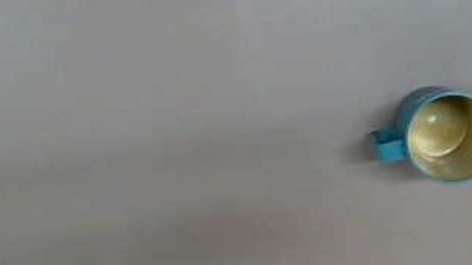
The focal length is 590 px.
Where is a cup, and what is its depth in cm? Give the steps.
Position in the image: (446, 132)
Edges: (423, 172), (451, 89)
Apparent size = sqrt((451 - 423)**2 + (172 - 89)**2) = 88 px
Physical size ~ 9.1 cm
Distance from the camera = focal length * physical size / apparent size = 590 * 9.1 / 88 = 61.0 cm
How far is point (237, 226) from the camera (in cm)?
62.4
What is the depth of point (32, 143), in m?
0.613
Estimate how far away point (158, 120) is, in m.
0.608
